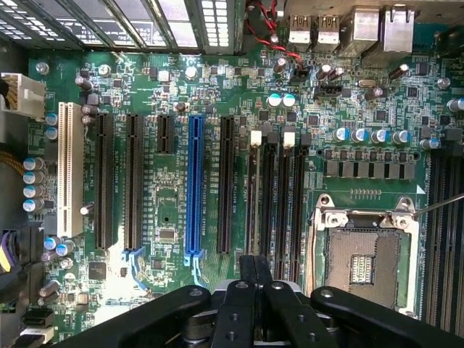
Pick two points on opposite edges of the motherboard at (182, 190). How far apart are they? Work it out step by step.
Actual size ≈ 26.5 cm
Opposite edges: (43, 196), (428, 181)
Size in pixels = √((428 − 43)² + (196 − 181)²) = 385 px
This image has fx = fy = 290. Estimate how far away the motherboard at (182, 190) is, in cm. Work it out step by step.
Depth = focal length × actual size / size in pixels = 290 × 26.5 / 385 = 20.0 cm
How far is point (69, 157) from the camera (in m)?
0.180
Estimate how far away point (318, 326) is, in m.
0.079
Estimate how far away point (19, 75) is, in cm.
16.8
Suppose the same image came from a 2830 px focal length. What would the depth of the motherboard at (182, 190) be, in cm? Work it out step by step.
Depth = focal length × actual size / size in pixels = 2830 × 26.5 / 385 = 194.8 cm
